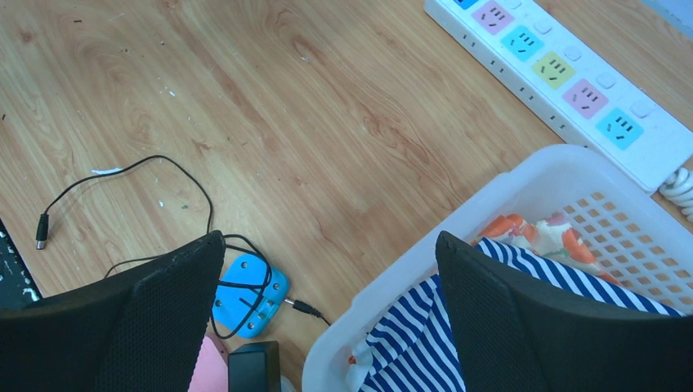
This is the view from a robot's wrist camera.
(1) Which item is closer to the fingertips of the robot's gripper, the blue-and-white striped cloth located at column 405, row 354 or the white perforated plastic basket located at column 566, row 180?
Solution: the blue-and-white striped cloth
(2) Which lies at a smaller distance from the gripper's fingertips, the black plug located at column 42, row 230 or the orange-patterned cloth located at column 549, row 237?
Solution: the orange-patterned cloth
